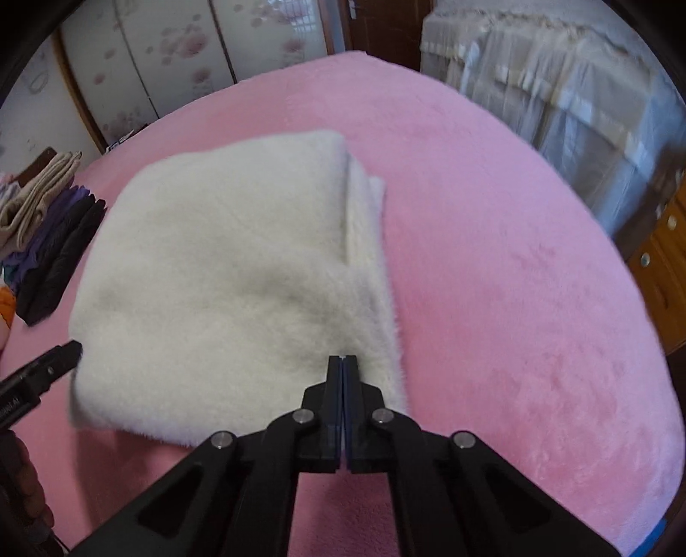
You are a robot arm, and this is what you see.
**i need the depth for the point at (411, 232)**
The point at (411, 232) sits about 19.9cm away.

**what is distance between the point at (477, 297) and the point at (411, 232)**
7.2cm

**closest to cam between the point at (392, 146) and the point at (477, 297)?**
The point at (477, 297), it seems.

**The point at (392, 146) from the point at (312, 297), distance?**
About 23.8cm.

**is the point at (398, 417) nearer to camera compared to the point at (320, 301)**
yes

